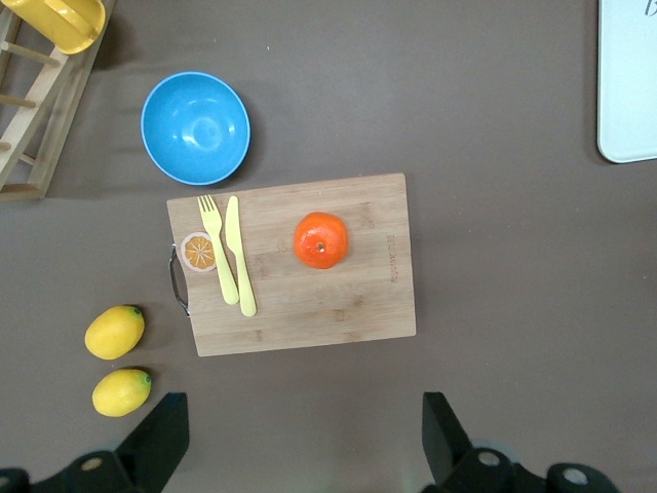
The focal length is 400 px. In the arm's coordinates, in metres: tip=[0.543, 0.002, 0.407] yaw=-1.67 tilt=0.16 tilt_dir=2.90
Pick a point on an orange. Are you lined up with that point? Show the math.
Orange: at (320, 235)
Spot straight below the gripper: (329, 232)
Offset right in the image ≈ -0.012 m
Offset up in the image ≈ -0.003 m
Image right, in the arm's axes = (cos(yaw), sin(yaw)) = (cos(-1.67), sin(-1.67)) = (-0.099, -0.995)
Image up, in the arm's axes = (-sin(yaw), cos(yaw)) = (0.995, -0.099)
Move = offset right × image right + offset up × image up = -0.012 × (-0.099, -0.995) + (-0.003) × (0.995, -0.099) = (-0.002, 0.012) m
Goal = tip + move = (0.543, 0.002) + (-0.002, 0.012) = (0.541, 0.014) m
Length of the move = √((-0.002)² + 0.012²) = 0.012 m
Lined up (within 0.02 m)? 0.012 < 0.02, so yes
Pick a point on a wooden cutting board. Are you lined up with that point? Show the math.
Wooden cutting board: at (356, 300)
Spot straight below the gripper: (329, 232)
Offset right in the image ≈ 0.035 m
Offset up in the image ≈ -0.110 m
Image right, in the arm's axes = (cos(yaw), sin(yaw)) = (cos(-1.67), sin(-1.67)) = (-0.099, -0.995)
Image up, in the arm's axes = (-sin(yaw), cos(yaw)) = (0.995, -0.099)
Move = offset right × image right + offset up × image up = 0.035 × (-0.099, -0.995) + (-0.110) × (0.995, -0.099) = (-0.113, -0.024) m
Goal = tip + move = (0.543, 0.002) + (-0.113, -0.024) = (0.430, -0.022) m
Length of the move = √((-0.113)² + (-0.024)²) = 0.116 m
Lined up (within 0.02 m)? 0.116 ≥ 0.02, so no
